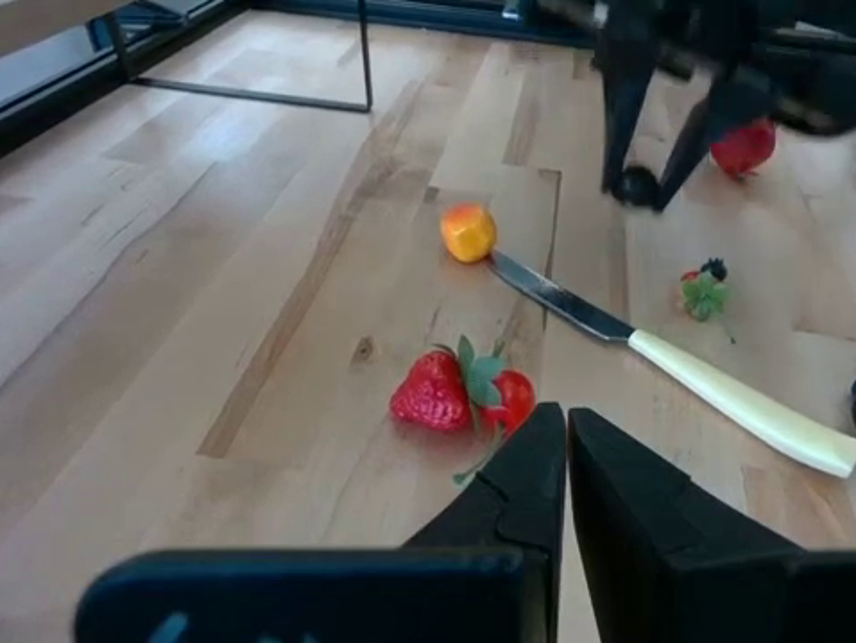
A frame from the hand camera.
> Is the pale-handled knife seen at (724, 380) located at the right of the gripper, in this picture?
yes
> Along the approach direction, how far is the pale-handled knife seen at (724, 380) past the fingertips? Measure in mm.
About 143 millimetres along the axis.
